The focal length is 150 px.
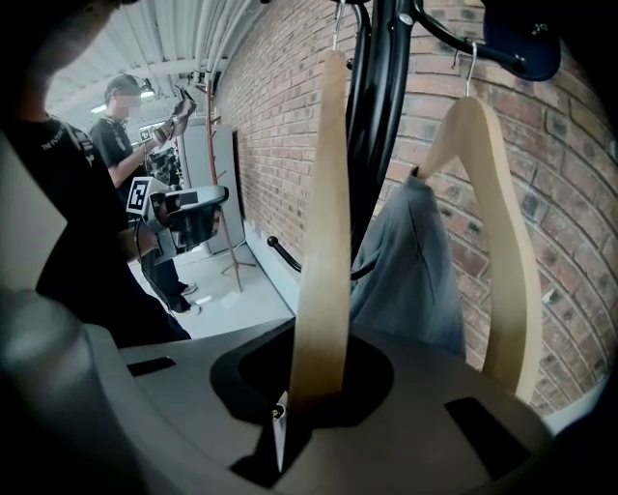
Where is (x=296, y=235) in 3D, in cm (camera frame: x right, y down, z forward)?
(-6.1, -5.6, 86.4)

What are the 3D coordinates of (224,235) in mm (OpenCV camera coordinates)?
(-1064, -120, 1732)

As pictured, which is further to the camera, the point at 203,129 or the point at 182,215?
the point at 203,129

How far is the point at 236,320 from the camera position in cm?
109.5

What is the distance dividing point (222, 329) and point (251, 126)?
5.493ft

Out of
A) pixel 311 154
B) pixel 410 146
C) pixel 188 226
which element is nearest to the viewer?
pixel 188 226

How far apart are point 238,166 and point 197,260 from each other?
1270 millimetres

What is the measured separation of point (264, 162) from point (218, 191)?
89.3 cm

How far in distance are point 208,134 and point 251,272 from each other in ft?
4.349

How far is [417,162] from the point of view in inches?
10.82

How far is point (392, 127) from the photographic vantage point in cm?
8.3

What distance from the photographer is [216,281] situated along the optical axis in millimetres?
1390

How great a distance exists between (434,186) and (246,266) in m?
1.720

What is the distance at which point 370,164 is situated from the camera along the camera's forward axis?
0.107 m

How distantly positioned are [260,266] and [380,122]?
169.0 centimetres

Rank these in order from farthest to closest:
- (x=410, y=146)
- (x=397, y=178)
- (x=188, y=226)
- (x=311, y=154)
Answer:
(x=311, y=154) → (x=397, y=178) → (x=410, y=146) → (x=188, y=226)

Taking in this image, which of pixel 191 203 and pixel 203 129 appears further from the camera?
pixel 203 129

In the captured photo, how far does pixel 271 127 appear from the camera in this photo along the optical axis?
2.362 ft

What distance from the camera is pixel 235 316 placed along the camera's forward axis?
3.681 ft

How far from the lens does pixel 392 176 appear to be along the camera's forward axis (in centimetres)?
34.0

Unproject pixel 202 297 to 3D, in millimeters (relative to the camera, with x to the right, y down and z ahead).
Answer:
(-1036, 520, 1216)

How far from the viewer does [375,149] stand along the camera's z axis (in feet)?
0.325

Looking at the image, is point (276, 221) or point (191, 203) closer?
point (191, 203)
